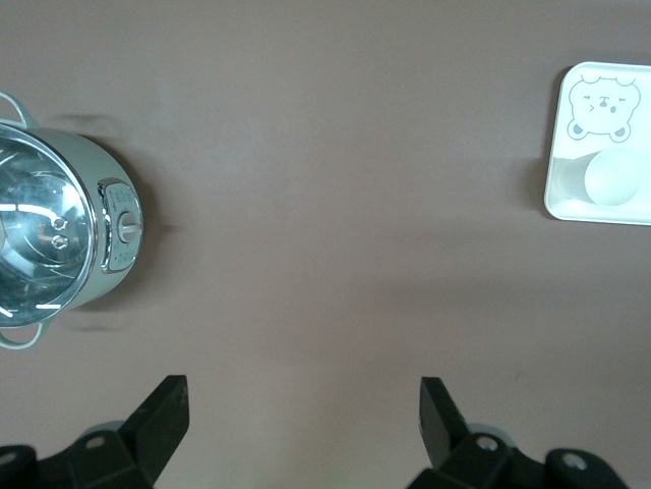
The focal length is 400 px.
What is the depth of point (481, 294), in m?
0.61
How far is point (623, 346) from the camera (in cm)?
62.3
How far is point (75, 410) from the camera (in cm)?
63.5
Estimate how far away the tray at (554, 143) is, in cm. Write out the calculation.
Actual size ~ 22.7 cm
Edges: (597, 62), (597, 222)
Apparent size = 222 - 62 = 160 px
Distance = focal length * actual size / apparent size = 400 * 22.7 / 160 = 56.8 cm
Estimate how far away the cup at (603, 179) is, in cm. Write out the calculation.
Actual size ~ 6.9 cm
Edges: (603, 151), (603, 206)
Apparent size = 206 - 151 = 55 px
Distance = focal length * actual size / apparent size = 400 * 6.9 / 55 = 50.2 cm
